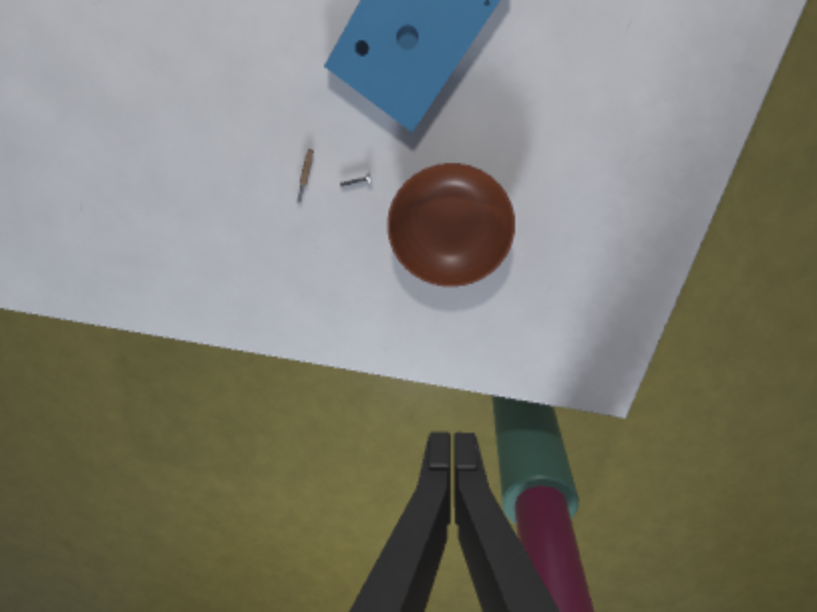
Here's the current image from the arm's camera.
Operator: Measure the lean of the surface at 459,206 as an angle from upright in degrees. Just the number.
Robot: 90
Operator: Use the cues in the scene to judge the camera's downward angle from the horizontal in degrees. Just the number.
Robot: 64
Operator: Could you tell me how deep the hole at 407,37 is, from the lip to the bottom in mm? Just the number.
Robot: 6
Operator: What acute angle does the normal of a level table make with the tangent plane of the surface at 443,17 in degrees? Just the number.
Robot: 90
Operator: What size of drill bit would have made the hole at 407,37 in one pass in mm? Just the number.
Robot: 18
